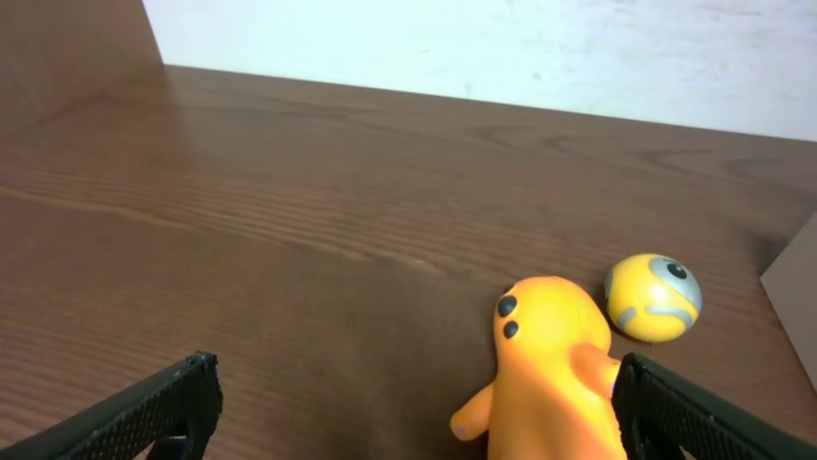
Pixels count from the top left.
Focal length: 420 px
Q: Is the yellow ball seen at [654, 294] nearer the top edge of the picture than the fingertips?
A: Yes.
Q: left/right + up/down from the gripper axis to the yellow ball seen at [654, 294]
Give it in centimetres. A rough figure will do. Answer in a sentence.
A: It's 15 cm right and 7 cm down in the gripper's frame.
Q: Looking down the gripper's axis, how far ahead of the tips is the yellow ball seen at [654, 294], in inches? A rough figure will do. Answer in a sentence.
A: Along the gripper's pointing direction, the yellow ball seen at [654, 294] lies ahead of the fingertips by 6 in.
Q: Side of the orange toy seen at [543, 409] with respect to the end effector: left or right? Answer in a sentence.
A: Relative to the end effector, the orange toy seen at [543, 409] falls on the right.
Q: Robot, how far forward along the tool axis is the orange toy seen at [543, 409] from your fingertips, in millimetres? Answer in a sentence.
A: Counting only the direction the gripper points, the orange toy seen at [543, 409] is ahead of the jaw tips by 62 mm.
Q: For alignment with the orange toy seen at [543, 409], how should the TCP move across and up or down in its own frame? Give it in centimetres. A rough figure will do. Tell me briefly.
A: Shift 6 cm right and 8 cm down.
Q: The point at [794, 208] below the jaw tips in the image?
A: No.
